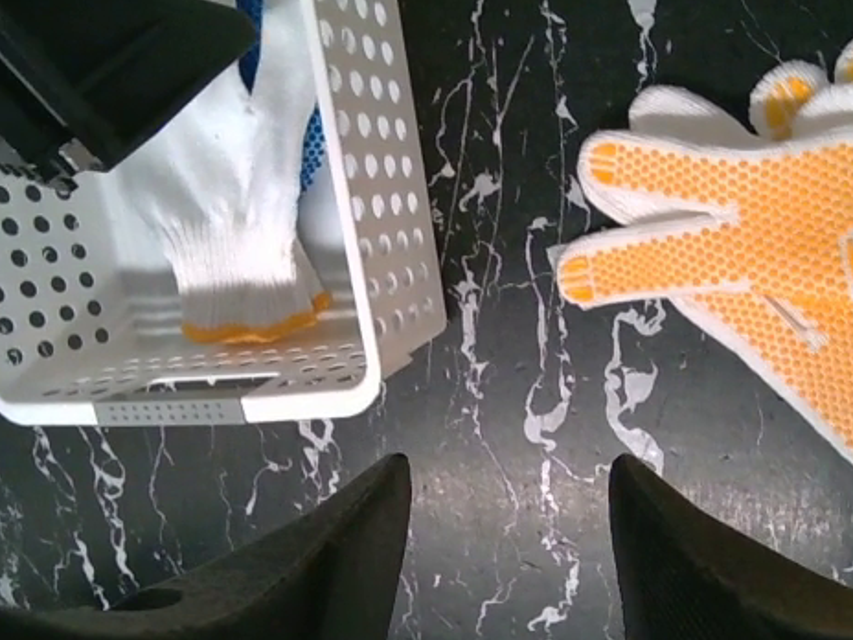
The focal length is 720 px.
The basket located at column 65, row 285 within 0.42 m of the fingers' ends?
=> Yes
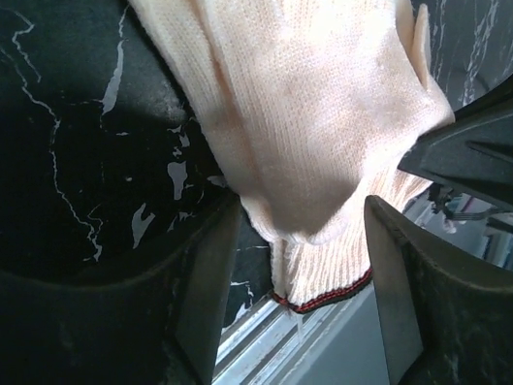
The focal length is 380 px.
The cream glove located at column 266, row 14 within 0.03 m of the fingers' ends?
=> No
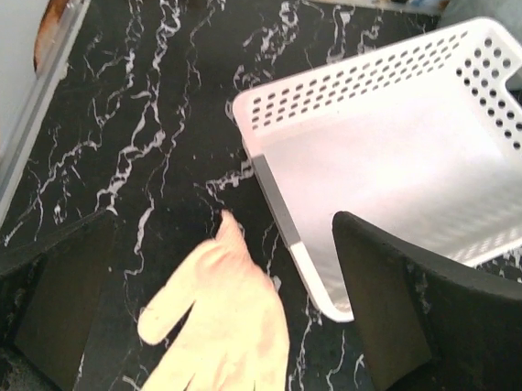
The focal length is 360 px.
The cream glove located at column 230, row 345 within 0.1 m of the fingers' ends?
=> No
